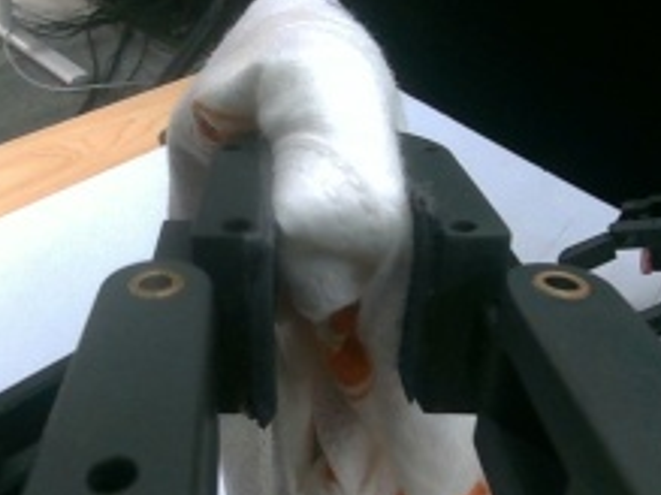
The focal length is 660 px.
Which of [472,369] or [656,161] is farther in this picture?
[656,161]

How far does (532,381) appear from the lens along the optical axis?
0.07 meters

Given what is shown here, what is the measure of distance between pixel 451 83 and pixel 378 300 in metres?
1.25

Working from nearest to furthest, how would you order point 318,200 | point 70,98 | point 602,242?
point 318,200
point 602,242
point 70,98

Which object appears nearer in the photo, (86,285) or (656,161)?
(86,285)

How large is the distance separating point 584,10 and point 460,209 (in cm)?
110.3

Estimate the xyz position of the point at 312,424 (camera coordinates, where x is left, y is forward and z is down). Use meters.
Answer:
(0.003, 0.102, 0.027)

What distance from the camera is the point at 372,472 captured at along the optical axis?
104 mm

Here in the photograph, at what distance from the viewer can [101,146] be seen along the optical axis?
0.57m

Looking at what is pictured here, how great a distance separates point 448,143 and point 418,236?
60.5 centimetres

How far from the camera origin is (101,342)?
0.07 metres

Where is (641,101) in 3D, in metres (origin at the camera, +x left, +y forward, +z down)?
(-0.475, 1.044, -0.225)

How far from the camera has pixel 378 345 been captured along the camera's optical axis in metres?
0.10

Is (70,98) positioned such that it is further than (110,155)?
Yes

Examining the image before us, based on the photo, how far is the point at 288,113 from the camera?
3.89 inches

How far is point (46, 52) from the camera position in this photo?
1843 millimetres

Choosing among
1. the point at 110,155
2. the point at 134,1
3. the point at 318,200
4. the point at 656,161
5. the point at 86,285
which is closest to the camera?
the point at 318,200

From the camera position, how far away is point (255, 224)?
0.270ft

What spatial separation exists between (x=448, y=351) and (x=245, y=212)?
33mm

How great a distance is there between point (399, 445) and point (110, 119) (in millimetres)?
567

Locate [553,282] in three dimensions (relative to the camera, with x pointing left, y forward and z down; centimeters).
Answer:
(-2.7, 8.2, 0.4)

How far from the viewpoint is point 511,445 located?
80 millimetres

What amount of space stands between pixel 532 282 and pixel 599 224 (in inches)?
23.47
